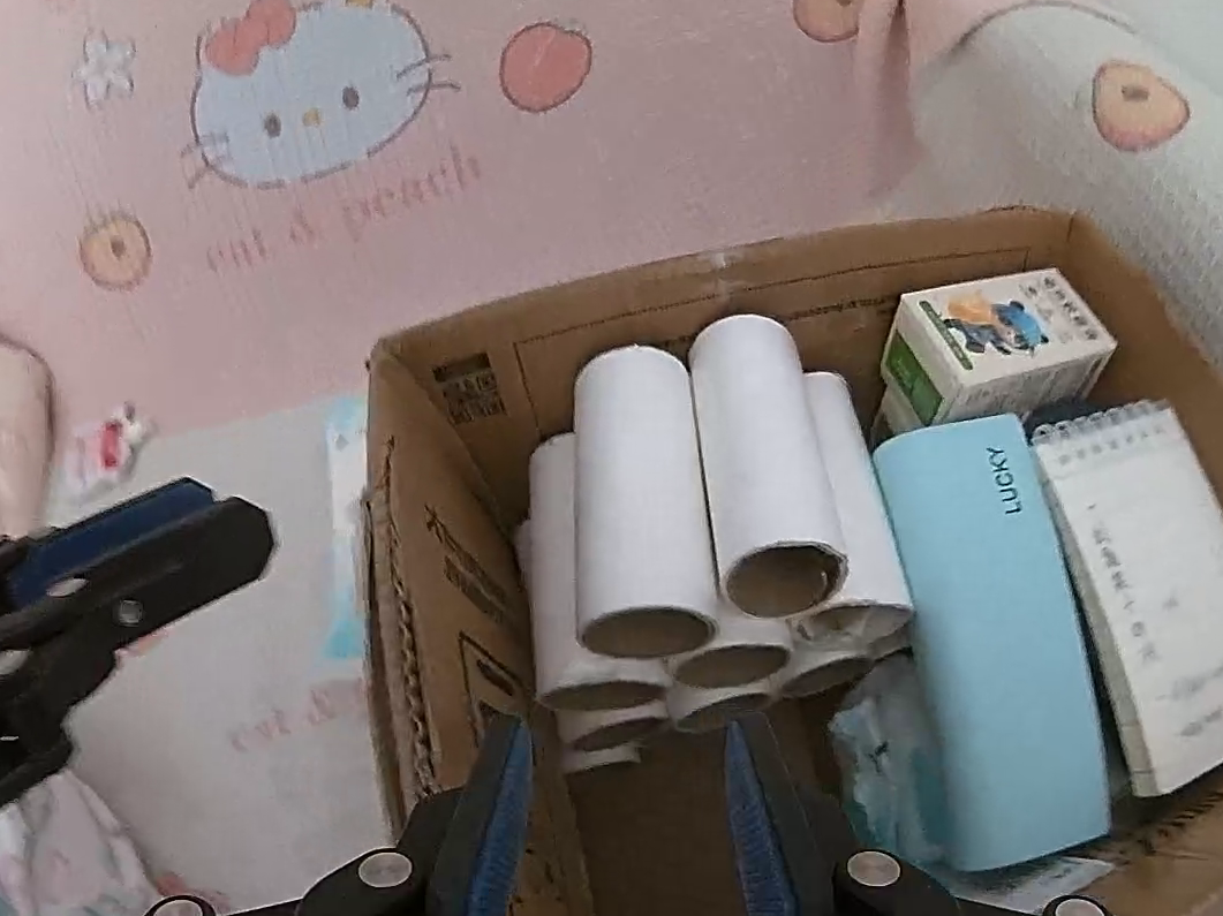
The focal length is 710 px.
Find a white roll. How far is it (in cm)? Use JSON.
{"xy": [640, 501], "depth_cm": 21.8}
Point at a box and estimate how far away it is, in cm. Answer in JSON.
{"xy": [993, 345], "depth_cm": 22.1}
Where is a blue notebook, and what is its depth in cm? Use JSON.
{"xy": [998, 646], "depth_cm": 20.6}
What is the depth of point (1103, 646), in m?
0.193
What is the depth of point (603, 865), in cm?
29.5
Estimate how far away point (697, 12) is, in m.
0.373
